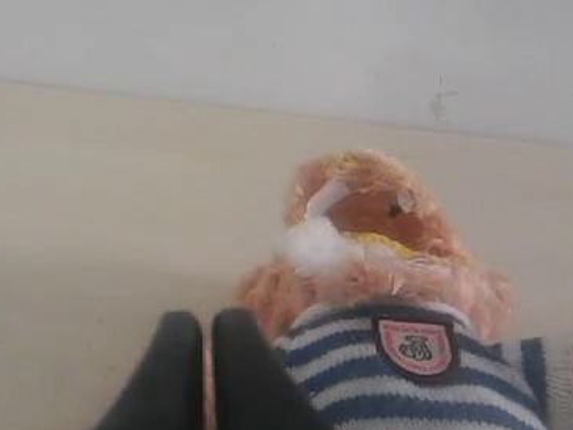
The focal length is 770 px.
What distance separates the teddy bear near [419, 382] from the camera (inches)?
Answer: 10.3 inches.
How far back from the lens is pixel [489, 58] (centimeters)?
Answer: 58.2 centimeters.
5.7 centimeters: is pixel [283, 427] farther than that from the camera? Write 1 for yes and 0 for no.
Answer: 1
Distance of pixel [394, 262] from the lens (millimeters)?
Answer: 315 millimeters.
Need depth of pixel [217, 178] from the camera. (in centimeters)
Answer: 49.8 centimeters.
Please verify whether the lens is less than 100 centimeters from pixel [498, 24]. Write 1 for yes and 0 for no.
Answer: 1
